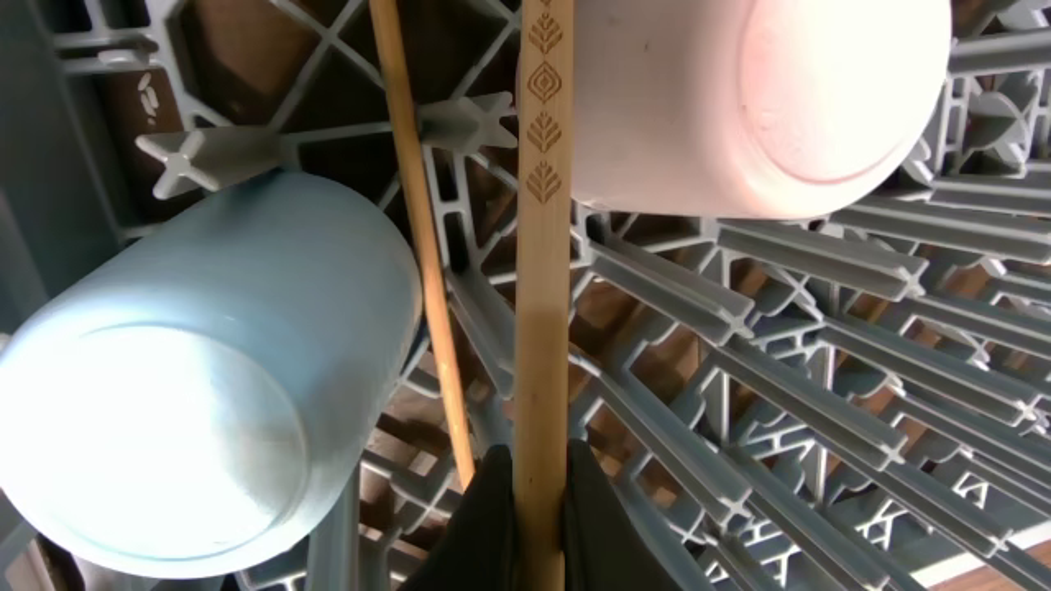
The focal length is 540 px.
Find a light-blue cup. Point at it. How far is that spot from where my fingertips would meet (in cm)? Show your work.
Where the fingertips would meet: pixel (519, 488), depth ≈ 9.5 cm
Light-blue cup: pixel (199, 375), depth ≈ 8.1 cm
Forward = object depth - fingertip depth = 8.1 - 9.5 = -1.4 cm
Right of the fingertips ≈ -4.9 cm
Down from the fingertips ≈ -2.2 cm
Distance = sqrt(forward^2 + right^2 + down^2) = sqrt((-1.4)^2 + (-4.9)^2 + (-2.2)^2) = 5.6 cm
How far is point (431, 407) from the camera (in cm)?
21.3
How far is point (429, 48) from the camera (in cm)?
17.3
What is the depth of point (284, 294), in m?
0.094
